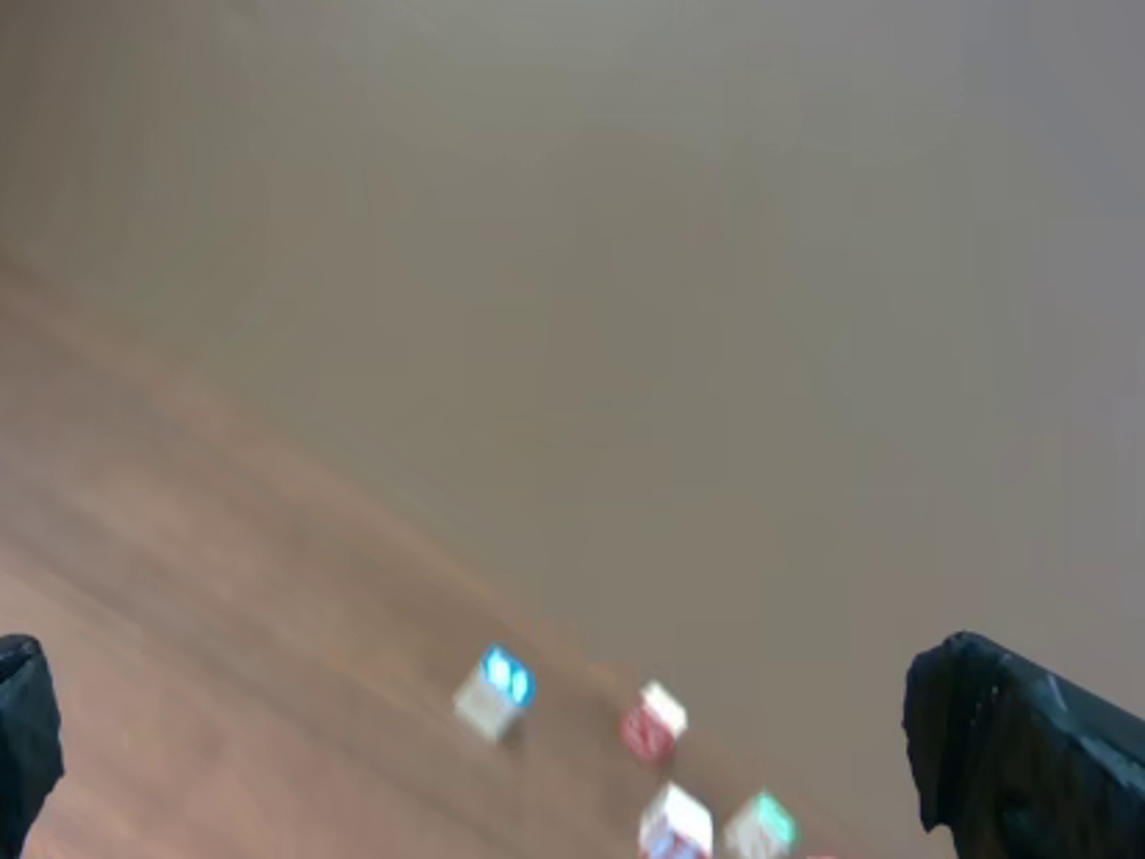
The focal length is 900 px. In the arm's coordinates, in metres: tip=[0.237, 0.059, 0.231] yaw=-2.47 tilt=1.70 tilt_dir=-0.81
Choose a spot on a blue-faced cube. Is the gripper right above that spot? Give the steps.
Blue-faced cube: pixel (492, 699)
Going straight down, the gripper lands: below the image
Gap right in the image ≈ 0.144 m
Gap up in the image ≈ 0.349 m
Image right, in the arm's axes = (cos(yaw), sin(yaw)) = (cos(-2.47), sin(-2.47)) = (-0.783, -0.622)
Image up, in the arm's axes = (-sin(yaw), cos(yaw)) = (0.622, -0.783)
Move = gap right · image right + gap up · image up = 0.144 · (-0.783, -0.622) + 0.349 · (0.622, -0.783) = (0.104, -0.363) m
Target = tip + move = (0.237, 0.059) + (0.104, -0.363) = (0.341, -0.304) m
Length of the move = √(0.104² + (-0.363)²) = 0.378 m
Lined up (within 0.02 m)? 0.378 ≥ 0.02, so no
